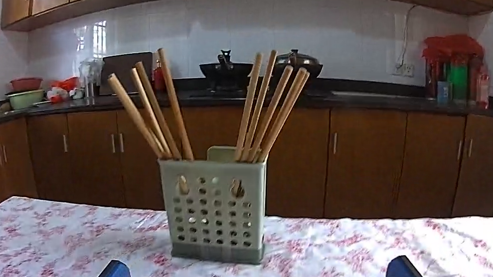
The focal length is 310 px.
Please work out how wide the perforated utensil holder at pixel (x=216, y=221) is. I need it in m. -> roughly 0.131 metres
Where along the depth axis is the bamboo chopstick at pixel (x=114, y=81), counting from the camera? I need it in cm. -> The bamboo chopstick at pixel (x=114, y=81) sits about 31.3 centimetres away.
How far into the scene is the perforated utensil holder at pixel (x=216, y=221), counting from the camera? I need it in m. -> Approximately 0.393 metres.
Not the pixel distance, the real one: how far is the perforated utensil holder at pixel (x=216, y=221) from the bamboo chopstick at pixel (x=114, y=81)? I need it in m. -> 0.215 metres or so.
